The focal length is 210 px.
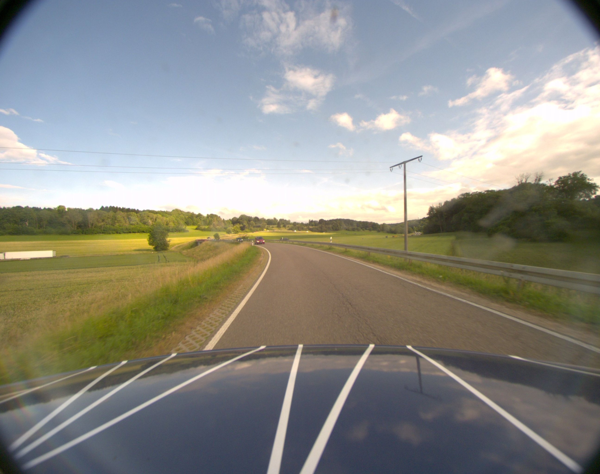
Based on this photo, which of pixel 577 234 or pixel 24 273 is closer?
pixel 24 273

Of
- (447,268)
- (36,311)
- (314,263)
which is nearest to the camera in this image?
(447,268)

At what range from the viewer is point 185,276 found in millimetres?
9011

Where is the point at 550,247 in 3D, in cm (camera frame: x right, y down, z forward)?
(6928, 233, 5851)

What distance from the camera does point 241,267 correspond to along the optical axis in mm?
12135

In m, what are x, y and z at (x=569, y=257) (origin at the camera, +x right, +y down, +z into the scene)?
(53.29, 3.56, 41.81)

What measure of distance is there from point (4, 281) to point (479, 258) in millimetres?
85913

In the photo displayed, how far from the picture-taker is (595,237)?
7273 centimetres

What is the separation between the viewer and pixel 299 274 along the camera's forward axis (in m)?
9.16

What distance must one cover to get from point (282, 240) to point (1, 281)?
43897 millimetres

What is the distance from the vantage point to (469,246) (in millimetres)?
76079

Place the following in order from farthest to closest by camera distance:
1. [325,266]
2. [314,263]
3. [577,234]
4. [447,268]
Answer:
1. [577,234]
2. [314,263]
3. [325,266]
4. [447,268]

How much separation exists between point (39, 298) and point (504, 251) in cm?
8794

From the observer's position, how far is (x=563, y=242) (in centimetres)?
6868

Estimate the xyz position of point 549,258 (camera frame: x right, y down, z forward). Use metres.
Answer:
(49.77, 3.80, 42.15)

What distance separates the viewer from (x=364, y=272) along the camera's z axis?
8.86 m

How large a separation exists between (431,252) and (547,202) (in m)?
61.3

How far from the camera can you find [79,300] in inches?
731

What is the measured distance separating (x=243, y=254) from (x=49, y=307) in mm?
15521

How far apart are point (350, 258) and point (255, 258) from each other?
25.9ft

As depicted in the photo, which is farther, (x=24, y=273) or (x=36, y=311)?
(x=24, y=273)

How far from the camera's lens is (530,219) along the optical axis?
257ft

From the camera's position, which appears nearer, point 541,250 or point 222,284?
point 222,284
